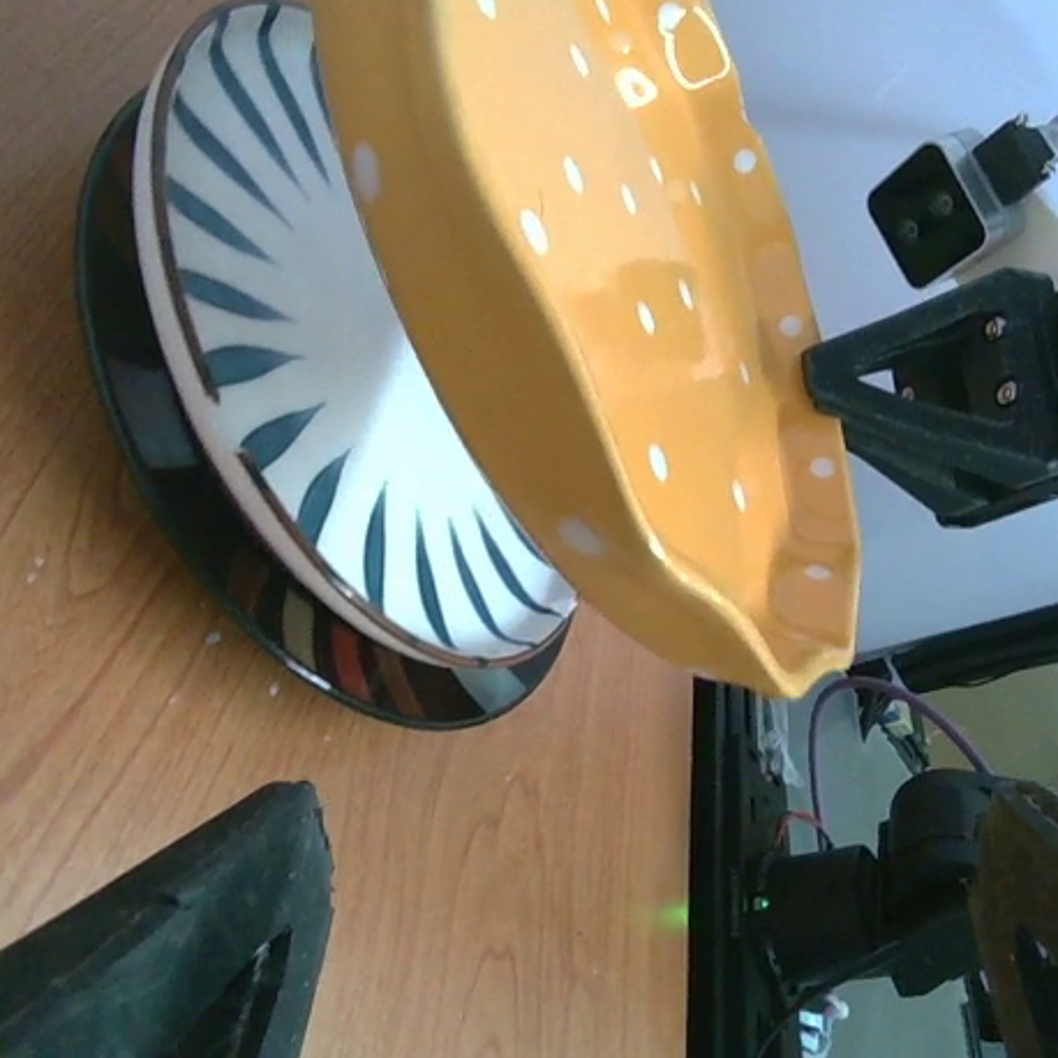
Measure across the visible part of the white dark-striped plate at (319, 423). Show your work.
Actual span ≈ 16.5 cm
Opposite edges: (173, 51), (453, 664)
Span in the image = √((453 - 173)² + (664 - 51)²) = 674 px
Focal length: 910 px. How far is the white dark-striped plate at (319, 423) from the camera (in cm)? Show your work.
Depth = focal length · actual span / span in the image = 910 · 16.5 / 674 = 22.3 cm
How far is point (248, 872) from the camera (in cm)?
7.7
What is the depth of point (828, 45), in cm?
46.3
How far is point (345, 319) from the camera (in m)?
0.257
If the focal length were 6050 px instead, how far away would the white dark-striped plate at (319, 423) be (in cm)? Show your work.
Depth = focal length · actual span / span in the image = 6050 · 16.5 / 674 = 148.1 cm
